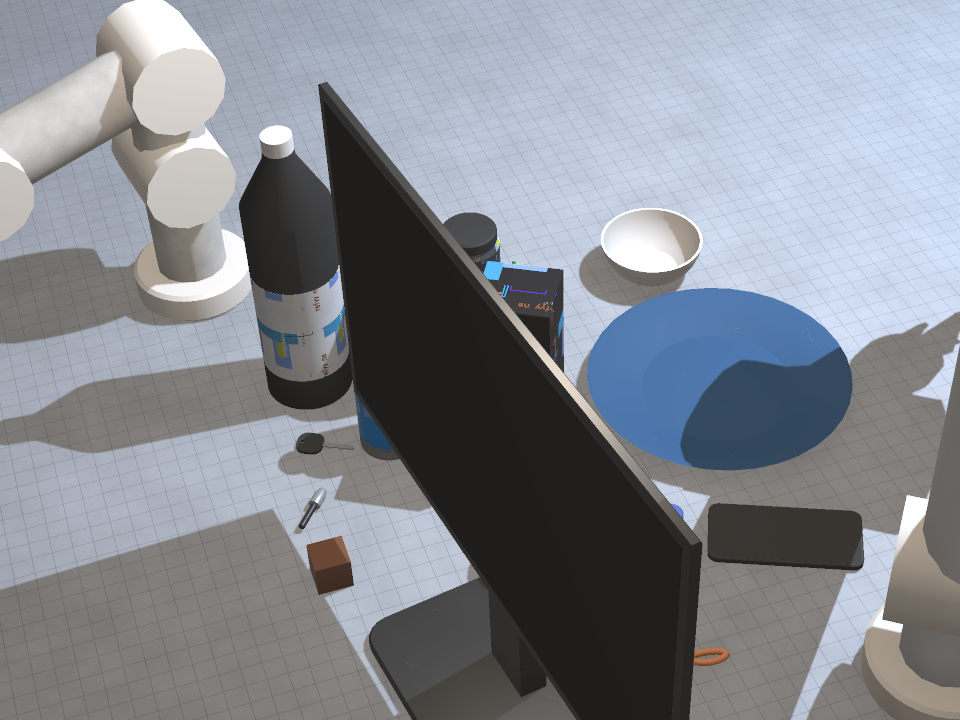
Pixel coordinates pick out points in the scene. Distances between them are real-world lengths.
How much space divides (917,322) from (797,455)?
0.855 ft

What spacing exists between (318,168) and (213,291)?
27.5 centimetres

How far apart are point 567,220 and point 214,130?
46.5 cm

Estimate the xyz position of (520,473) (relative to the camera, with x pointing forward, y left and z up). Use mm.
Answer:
(1295, -29, -82)

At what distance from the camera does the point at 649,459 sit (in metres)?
1.747

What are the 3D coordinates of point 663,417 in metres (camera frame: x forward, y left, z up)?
(1.783, -0.183, -0.057)

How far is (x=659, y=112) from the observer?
7.111 feet

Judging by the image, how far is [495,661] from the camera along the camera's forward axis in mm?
1563

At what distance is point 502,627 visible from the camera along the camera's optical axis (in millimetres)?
1512

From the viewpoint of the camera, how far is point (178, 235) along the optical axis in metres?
1.869

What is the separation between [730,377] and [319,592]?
485 millimetres

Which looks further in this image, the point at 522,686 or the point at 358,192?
the point at 522,686

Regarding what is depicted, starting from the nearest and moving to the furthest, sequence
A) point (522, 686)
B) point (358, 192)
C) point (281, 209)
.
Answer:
point (358, 192), point (522, 686), point (281, 209)

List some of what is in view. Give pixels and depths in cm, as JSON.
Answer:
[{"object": "block", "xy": [330, 565], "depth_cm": 161.9}, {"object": "bottle", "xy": [295, 277], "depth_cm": 169.4}]

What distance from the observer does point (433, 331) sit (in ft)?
4.485

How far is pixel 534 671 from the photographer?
1.520 m

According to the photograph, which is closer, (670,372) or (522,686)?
(522,686)

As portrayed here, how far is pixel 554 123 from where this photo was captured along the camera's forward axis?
84.99 inches
